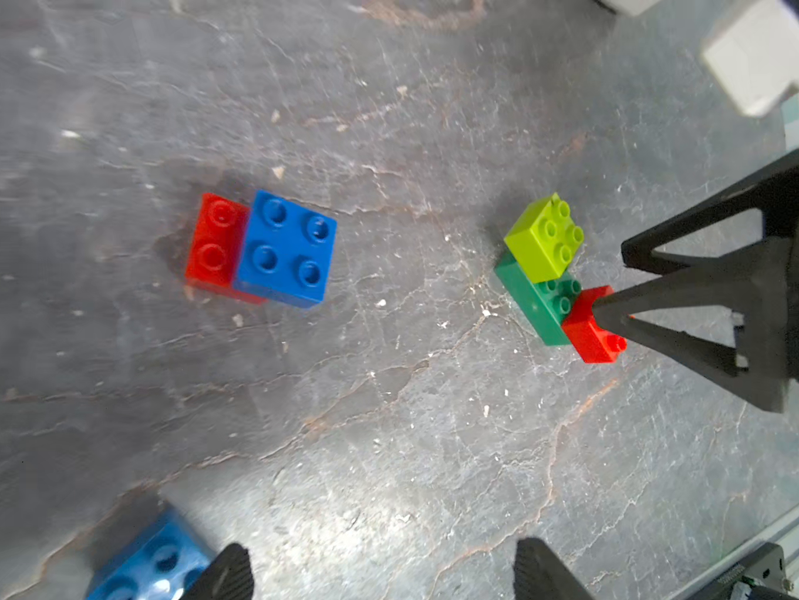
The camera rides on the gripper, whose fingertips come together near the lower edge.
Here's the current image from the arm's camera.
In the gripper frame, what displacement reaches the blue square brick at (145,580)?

left by 0.078 metres, down by 0.037 metres and forward by 0.021 metres

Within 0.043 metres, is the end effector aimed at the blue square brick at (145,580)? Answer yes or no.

no

